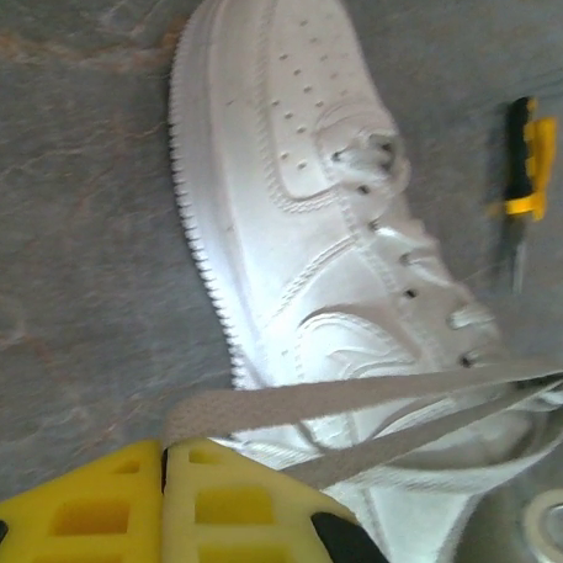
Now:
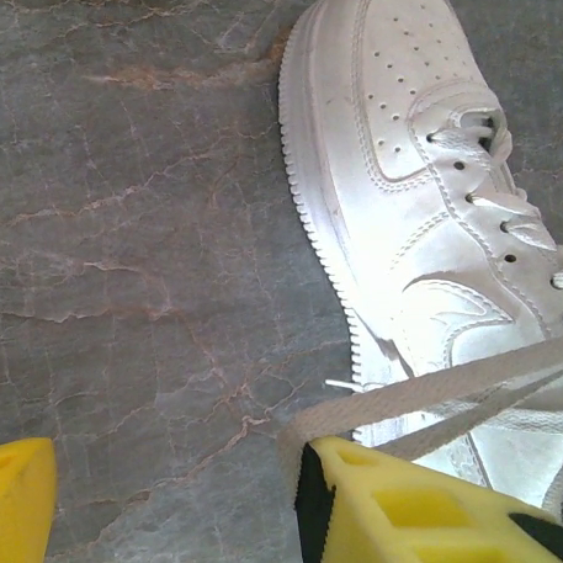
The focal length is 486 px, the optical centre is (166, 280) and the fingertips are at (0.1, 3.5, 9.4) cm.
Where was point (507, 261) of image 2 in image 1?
[408, 296]
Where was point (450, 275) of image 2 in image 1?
[351, 309]
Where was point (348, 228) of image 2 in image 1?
[242, 249]
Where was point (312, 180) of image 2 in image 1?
[203, 191]
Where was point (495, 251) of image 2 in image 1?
[397, 286]
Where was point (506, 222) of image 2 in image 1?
[408, 254]
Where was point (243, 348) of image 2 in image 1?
[112, 382]
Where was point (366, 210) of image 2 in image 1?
[264, 229]
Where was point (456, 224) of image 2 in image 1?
[359, 254]
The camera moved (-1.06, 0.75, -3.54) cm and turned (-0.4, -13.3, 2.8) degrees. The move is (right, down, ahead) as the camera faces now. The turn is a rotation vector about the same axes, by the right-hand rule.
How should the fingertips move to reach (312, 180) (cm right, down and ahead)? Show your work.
Same point in image 1: (203, 191)
Lens distortion: small
With the camera's turn undone = (203, 191) rotated by (0.4, 13.3, -2.8) degrees = (316, 179)
Shift in x = 316 − 312 = 4 px, too small to triangulate
Depth by eye ≈ 22.1 cm
Right of the camera = (x − centre x) × depth / focal length = (312 − 166) × 22.1 / 486 = 6.6 cm
Down from the camera = (y − centre y) × depth / focal length = (180 − 280) × 22.1 / 486 = -4.5 cm
Offset = (right, down, depth) − fingertips = (6.6, -4.5, 22.1) − (0.1, 3.5, 9.4) = (6.5, -8.0, 12.7) cm
If I closed now, would that point be between the fingertips? no
